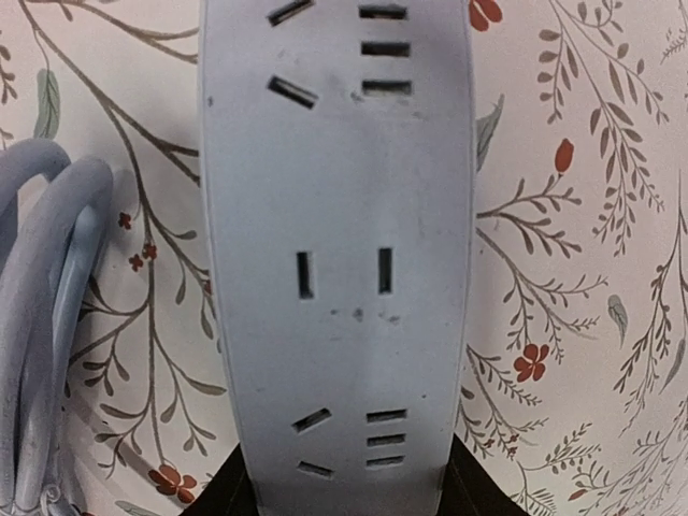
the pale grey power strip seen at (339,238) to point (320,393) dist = 28 millimetres
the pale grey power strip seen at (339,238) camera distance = 55 millimetres
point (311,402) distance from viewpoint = 62 millimetres
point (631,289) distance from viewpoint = 101 millimetres
